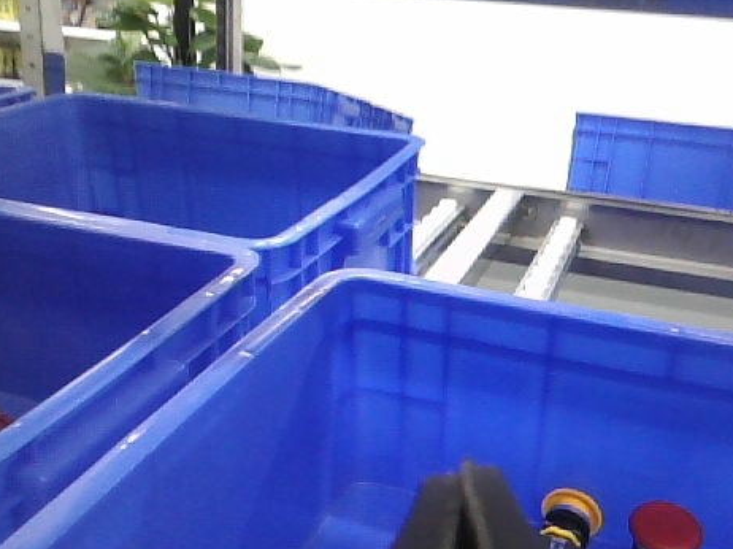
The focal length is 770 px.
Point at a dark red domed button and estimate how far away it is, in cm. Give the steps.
Pixel: (665, 529)
Edge pixels: (630, 529), (702, 529)
Size in pixels = 702 − 630 = 72 px
Real size ≈ 3.6 cm
Distance from the camera = focal length × real size ÷ size in pixels = 770 × 3.6 ÷ 72 = 38.5 cm
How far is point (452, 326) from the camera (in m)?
0.452
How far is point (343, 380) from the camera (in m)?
0.478
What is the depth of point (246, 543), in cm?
40.1
